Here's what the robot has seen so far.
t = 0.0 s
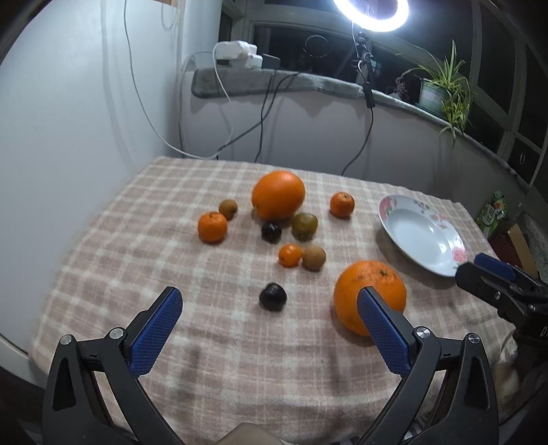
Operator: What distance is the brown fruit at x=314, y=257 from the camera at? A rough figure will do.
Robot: About 218 millimeters
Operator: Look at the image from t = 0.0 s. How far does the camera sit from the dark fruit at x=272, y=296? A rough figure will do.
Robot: About 181 millimeters
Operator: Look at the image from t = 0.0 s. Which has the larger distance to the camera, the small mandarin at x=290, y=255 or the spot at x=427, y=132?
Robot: The spot at x=427, y=132
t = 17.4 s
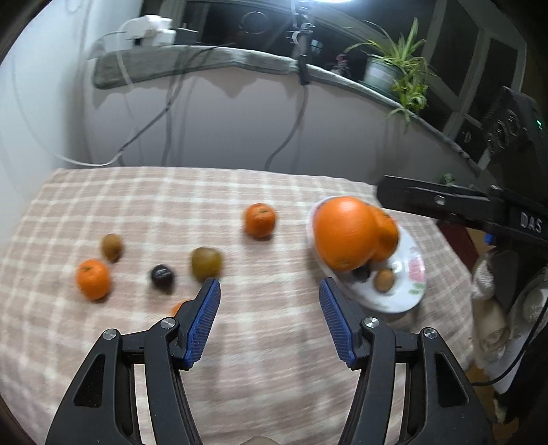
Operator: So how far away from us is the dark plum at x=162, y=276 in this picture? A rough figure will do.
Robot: About 161 millimeters
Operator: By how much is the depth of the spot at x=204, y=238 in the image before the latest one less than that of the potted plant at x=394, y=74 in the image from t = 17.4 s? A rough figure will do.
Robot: 141 millimeters
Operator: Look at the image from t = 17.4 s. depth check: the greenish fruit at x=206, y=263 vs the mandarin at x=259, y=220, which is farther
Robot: The mandarin
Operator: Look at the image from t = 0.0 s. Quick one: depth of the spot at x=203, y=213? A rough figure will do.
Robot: About 285 millimeters
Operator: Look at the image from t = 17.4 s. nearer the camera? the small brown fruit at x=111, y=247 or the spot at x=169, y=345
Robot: The spot at x=169, y=345
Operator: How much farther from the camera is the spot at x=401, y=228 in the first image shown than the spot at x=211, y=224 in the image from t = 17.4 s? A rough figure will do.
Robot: 56 millimeters
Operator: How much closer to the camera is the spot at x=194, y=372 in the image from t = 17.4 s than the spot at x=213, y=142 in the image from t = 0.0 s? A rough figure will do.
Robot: 414 millimeters
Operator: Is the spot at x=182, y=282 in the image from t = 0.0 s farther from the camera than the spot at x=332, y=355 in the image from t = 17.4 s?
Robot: Yes
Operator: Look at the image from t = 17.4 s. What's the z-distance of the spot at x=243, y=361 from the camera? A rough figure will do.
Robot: About 143 millimeters
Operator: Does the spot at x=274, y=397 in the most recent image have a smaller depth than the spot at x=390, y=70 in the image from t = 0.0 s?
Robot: Yes
